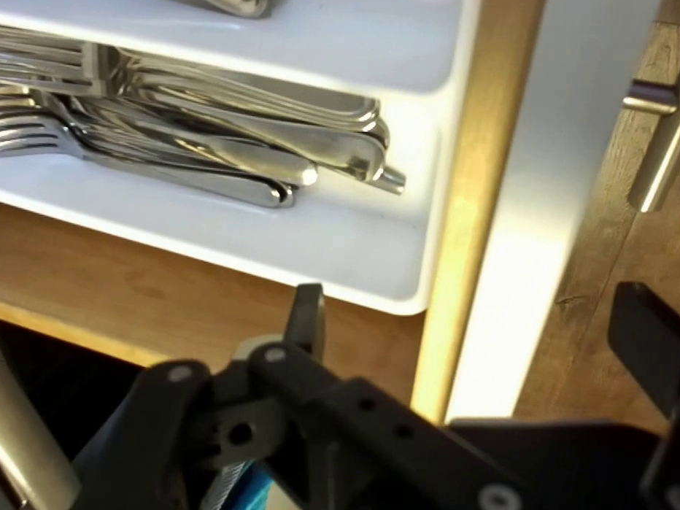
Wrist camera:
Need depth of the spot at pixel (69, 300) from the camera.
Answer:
It's 0.283 m away.
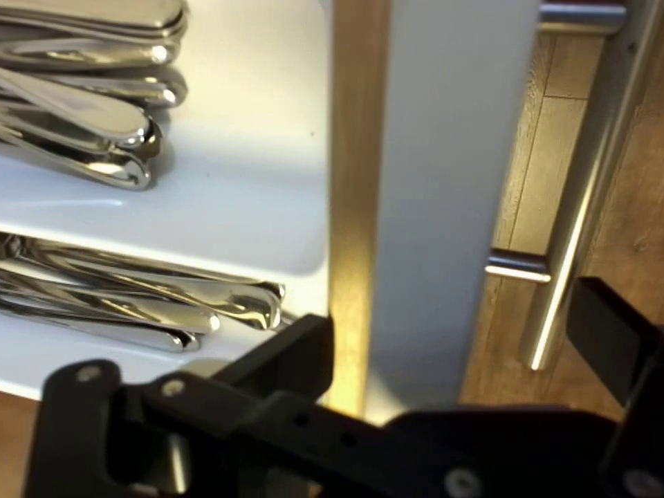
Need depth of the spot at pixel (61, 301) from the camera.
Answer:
It's 0.267 m away.
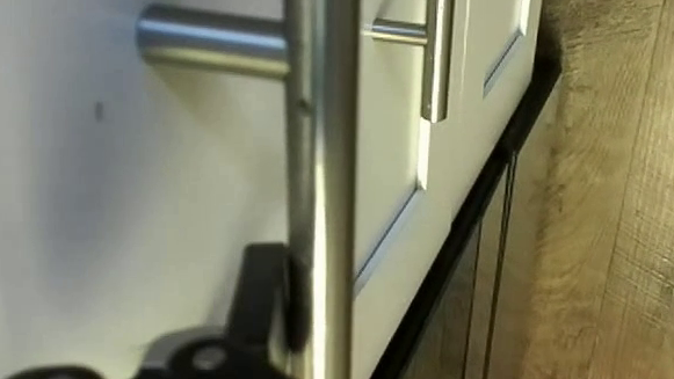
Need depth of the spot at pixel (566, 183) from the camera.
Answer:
It's 0.987 m away.
